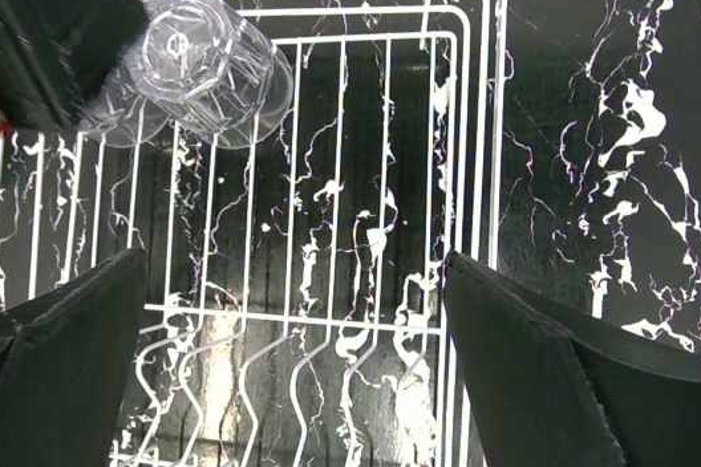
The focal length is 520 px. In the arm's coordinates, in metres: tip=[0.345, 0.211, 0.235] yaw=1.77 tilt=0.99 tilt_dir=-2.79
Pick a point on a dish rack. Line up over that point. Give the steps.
Dish rack: pixel (258, 365)
Spot straight below the gripper: (365, 257)
Offset right in the picture ≈ -0.078 m
Offset up in the picture ≈ -0.078 m
Picture right, in the arm's axes = (cos(yaw), sin(yaw)) = (cos(1.77), sin(1.77)) = (-0.198, 0.980)
Picture up, in the arm's axes = (-sin(yaw), cos(yaw)) = (-0.980, -0.198)
Move = offset right × picture right + offset up × picture up = -0.078 × (-0.198, 0.980) + (-0.078) × (-0.980, -0.198) = (0.092, -0.061) m
New position = tip + move = (0.345, 0.211) + (0.092, -0.061) = (0.437, 0.150) m
Length of the move = √(0.092² + (-0.061)²) = 0.110 m
Lined up to begin with (within 0.02 m)? 0.110 ≥ 0.02, so no
